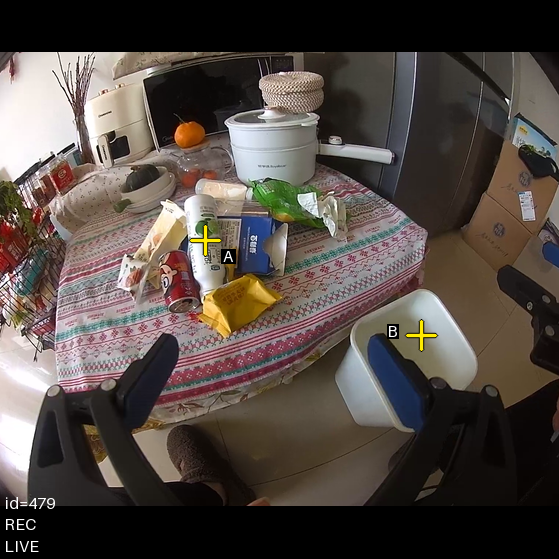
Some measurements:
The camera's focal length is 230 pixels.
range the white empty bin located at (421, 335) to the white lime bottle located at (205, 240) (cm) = 48.4
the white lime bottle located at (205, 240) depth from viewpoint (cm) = 30.3
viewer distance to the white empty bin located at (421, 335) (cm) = 43.0
